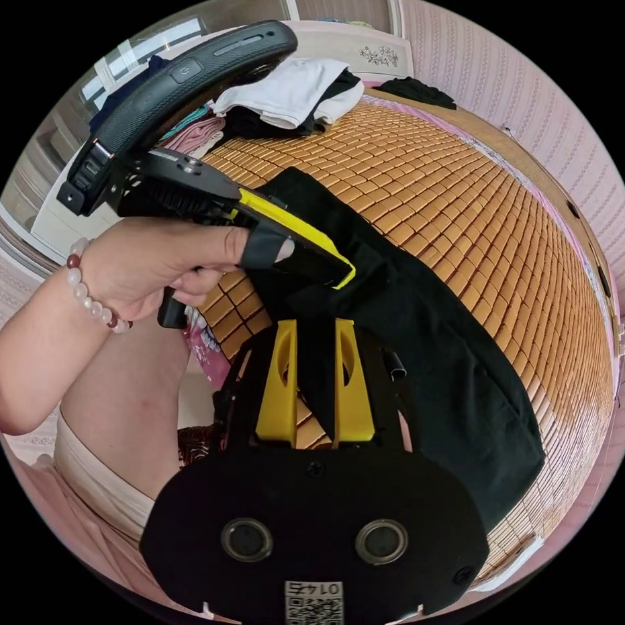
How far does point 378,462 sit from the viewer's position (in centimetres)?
4.2

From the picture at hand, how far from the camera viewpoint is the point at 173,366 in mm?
215

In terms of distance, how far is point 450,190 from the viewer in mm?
228

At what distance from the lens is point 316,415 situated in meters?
0.15

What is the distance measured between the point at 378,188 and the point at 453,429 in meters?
0.31

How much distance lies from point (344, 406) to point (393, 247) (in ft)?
0.60

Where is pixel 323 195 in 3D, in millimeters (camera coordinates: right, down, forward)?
(14, -153, 218)

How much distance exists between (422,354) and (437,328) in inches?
1.21

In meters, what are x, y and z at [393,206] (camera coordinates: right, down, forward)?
(0.109, -0.145, 0.218)

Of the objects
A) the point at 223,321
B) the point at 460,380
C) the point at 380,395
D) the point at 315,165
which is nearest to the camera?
the point at 380,395

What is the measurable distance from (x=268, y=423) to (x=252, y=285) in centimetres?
16.4

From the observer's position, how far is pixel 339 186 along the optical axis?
0.770 feet

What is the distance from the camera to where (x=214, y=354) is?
0.623ft

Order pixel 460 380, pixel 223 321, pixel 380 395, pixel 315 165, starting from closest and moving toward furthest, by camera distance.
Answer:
pixel 380 395
pixel 460 380
pixel 223 321
pixel 315 165

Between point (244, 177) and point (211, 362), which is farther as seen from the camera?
point (244, 177)

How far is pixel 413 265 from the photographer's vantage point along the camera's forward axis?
18.0 cm

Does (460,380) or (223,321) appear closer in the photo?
(460,380)

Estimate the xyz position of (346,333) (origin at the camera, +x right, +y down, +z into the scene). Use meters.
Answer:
(0.019, 0.011, 0.102)

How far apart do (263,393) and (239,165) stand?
16.29 inches

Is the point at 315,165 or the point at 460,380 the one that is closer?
the point at 460,380

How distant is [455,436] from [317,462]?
17.4 cm

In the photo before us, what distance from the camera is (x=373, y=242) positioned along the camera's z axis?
191 mm

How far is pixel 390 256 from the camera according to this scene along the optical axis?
185 mm
